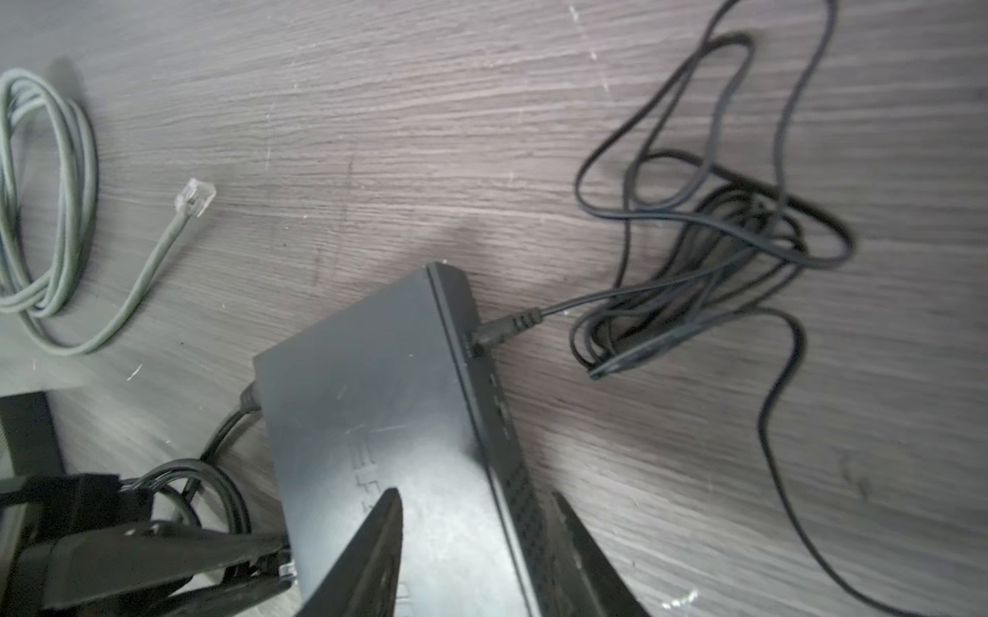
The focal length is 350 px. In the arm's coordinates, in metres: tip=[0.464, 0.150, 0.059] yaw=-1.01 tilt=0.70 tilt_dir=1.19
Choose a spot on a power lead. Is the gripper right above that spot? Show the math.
Power lead: pixel (502, 328)
Spot straight below the gripper: (490, 488)
Error right in the picture ~ 0.001 m
Error up in the picture ~ 0.047 m
Picture right, in the arm's axes = (cos(yaw), sin(yaw)) = (cos(-1.01), sin(-1.01)) = (0.532, -0.847)
Picture up, in the arm's axes = (-sin(yaw), cos(yaw)) = (0.847, 0.532)
Move = error right * picture right + error up * picture up = 0.001 * (0.532, -0.847) + 0.047 * (0.847, 0.532) = (0.040, 0.024) m
Target = tip + move = (0.464, 0.150) + (0.040, 0.024) = (0.504, 0.174) m
Distance to move = sqrt(0.040**2 + 0.024**2) = 0.047 m
Lined up (within 0.02 m)? 0.047 >= 0.02, so no
